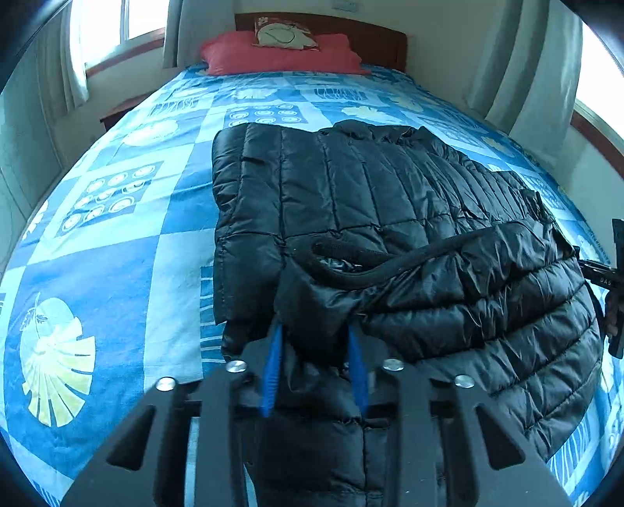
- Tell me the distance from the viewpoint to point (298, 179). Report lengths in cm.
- About 18.6 cm.
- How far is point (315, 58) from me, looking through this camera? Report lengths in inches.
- About 34.6 in.
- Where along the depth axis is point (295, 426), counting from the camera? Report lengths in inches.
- About 4.0 in.
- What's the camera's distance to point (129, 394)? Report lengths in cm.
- About 10.4 cm.
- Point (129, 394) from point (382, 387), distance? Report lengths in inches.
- About 6.2 in.
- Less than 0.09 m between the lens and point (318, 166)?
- No.
